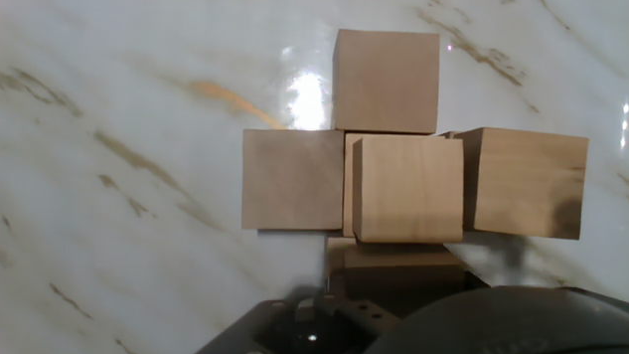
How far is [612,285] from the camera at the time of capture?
31.7 cm

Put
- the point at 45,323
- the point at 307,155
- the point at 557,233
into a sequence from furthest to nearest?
1. the point at 45,323
2. the point at 307,155
3. the point at 557,233

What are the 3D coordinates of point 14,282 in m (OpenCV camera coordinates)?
(-0.209, 0.074, 0.317)

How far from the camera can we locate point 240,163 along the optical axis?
318 millimetres

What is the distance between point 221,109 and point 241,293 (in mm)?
130

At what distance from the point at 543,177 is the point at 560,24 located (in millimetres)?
167

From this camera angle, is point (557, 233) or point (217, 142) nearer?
point (557, 233)

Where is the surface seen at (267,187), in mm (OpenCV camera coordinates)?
(-27, 6, 257)

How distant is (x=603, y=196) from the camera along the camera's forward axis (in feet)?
1.042

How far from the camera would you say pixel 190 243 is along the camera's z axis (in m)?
0.318

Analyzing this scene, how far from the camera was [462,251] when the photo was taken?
0.317m

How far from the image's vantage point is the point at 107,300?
317 mm

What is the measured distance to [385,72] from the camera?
257 millimetres

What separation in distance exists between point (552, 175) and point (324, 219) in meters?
0.119

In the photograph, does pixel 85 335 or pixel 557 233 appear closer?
pixel 557 233

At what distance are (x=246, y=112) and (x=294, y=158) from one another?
7.9cm

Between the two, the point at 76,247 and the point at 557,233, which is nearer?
the point at 557,233

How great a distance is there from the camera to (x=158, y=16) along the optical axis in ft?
1.042

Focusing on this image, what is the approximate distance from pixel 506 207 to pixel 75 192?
27.8 centimetres

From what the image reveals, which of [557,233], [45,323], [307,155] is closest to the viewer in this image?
[557,233]

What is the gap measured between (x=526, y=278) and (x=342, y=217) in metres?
0.154

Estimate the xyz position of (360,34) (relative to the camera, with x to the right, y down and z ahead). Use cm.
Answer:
(2.6, -8.1, 25.6)

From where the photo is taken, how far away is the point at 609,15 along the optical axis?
0.317 metres
